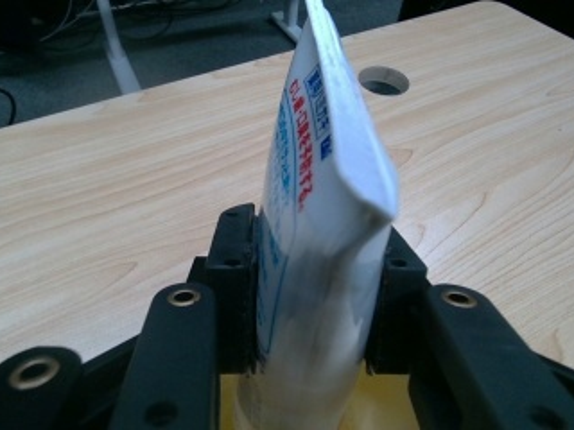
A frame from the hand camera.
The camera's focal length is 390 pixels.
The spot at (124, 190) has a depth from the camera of 11 inches.
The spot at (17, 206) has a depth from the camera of 10 inches.
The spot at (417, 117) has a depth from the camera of 14 inches.
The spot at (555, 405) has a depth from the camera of 2 inches.
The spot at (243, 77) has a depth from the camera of 15 inches.
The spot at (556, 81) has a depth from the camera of 16 inches.
